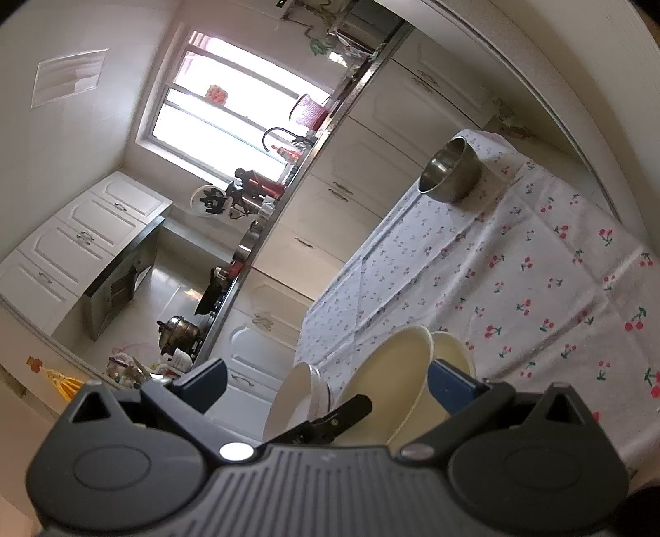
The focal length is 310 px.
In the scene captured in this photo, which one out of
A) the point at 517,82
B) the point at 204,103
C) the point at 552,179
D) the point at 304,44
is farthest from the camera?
the point at 204,103

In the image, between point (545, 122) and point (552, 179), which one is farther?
point (545, 122)

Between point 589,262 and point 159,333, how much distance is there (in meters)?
2.058

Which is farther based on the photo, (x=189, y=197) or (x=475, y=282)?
(x=189, y=197)

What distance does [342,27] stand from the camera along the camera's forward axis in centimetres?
111.1

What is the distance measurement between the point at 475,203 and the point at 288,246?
1584mm

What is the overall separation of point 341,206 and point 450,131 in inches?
27.62

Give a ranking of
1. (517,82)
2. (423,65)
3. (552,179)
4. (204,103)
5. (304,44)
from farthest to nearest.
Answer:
(204,103)
(304,44)
(423,65)
(517,82)
(552,179)

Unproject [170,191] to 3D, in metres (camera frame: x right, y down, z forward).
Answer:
(-1.233, -0.742, 2.077)

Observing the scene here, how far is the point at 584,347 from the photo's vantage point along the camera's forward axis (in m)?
0.128

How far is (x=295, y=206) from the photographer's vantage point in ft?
5.438

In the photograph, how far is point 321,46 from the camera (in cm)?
140.0

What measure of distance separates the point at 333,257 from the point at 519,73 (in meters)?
1.620

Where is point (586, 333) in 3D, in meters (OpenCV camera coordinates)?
(0.150, 0.027, 0.131)

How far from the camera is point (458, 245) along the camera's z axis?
30.7 cm

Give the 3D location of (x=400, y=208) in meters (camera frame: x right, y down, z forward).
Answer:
(0.126, -0.137, 0.521)

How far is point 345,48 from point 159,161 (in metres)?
1.574

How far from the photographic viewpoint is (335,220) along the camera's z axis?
65.98 inches

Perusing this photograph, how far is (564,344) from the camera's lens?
0.469 feet

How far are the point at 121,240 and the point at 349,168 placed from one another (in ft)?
4.670

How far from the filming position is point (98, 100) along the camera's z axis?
3.985 ft

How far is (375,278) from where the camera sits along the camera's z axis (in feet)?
1.523

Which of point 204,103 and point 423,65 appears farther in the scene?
point 204,103
